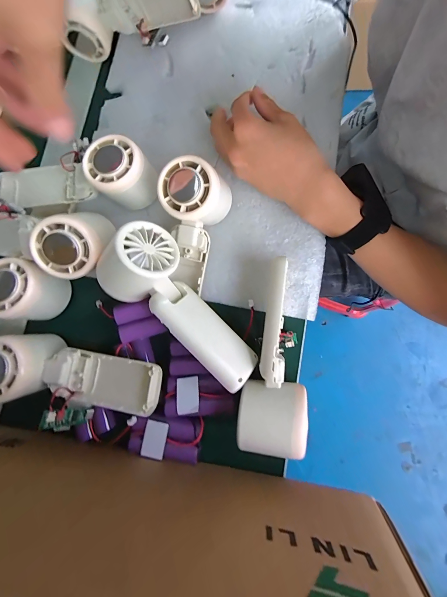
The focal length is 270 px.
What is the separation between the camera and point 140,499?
23.4 cm

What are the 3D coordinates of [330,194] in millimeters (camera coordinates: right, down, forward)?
(98, -96, 225)

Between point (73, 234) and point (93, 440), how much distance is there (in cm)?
19.3

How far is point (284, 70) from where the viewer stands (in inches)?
10.73

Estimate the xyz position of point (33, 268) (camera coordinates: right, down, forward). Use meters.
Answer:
(-0.177, -0.033, 0.278)

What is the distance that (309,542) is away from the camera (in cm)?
18.9

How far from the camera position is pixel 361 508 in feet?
0.77

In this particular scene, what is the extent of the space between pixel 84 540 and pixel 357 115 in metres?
0.53

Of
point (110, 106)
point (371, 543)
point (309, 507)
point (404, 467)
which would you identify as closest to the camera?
point (371, 543)

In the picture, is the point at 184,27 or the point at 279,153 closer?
the point at 279,153

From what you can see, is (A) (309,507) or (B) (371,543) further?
(A) (309,507)

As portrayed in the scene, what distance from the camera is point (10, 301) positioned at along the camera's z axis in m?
0.27

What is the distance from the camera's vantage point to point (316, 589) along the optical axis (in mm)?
153

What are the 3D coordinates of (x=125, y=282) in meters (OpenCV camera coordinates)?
(-0.082, -0.018, 0.245)

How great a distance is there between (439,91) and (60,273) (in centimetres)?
35.7

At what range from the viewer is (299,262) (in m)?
0.27

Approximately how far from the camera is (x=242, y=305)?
0.28 meters

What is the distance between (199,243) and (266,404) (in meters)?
0.15

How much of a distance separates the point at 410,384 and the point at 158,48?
1.10 metres

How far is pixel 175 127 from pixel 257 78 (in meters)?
0.11

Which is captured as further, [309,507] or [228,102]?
[228,102]

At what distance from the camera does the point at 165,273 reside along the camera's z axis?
0.23 meters

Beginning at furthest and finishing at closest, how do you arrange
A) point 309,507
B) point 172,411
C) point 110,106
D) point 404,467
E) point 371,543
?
point 404,467
point 110,106
point 172,411
point 309,507
point 371,543
